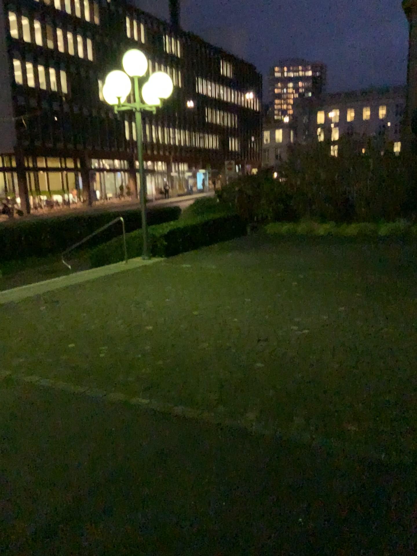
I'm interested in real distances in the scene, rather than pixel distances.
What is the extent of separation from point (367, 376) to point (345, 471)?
1247 millimetres

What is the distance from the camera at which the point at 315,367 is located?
3.80 metres

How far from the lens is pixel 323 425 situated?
293 cm

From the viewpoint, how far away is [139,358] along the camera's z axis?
4141 millimetres

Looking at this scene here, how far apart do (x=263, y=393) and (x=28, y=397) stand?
5.77 ft

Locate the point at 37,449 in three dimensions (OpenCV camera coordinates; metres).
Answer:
(-1.03, 1.07, 2.80)

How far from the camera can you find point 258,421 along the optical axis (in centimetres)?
302

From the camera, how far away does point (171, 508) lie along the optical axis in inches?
89.1

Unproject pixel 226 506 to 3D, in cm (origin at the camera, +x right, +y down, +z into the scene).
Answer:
(9, 114, 226)

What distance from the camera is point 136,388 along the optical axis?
3.56m

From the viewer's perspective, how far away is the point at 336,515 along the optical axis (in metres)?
2.16

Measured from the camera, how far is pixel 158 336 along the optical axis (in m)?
4.67

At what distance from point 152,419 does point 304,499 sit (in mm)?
1190

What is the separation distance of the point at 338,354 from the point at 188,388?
139 cm

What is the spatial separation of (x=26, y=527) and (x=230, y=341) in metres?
2.60

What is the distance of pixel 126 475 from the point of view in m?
2.53

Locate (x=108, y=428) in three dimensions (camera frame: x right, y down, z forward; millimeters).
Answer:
(-643, 1014, 3010)
